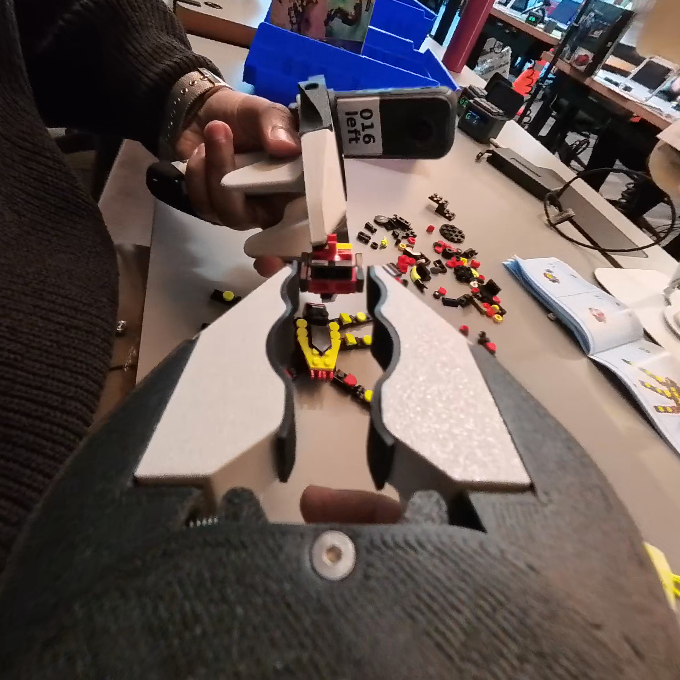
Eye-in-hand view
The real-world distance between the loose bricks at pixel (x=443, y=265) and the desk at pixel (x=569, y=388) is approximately 6in.
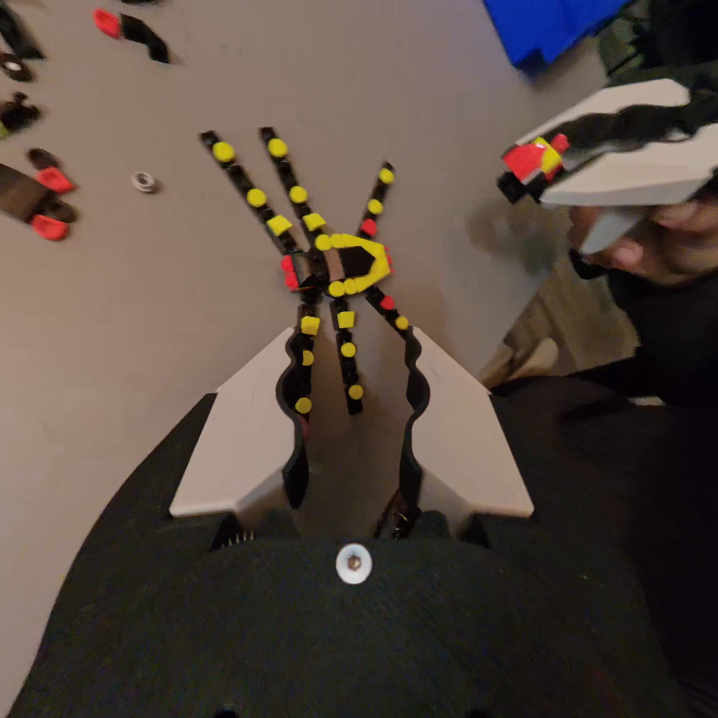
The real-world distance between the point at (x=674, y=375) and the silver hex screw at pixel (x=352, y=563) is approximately 16in.
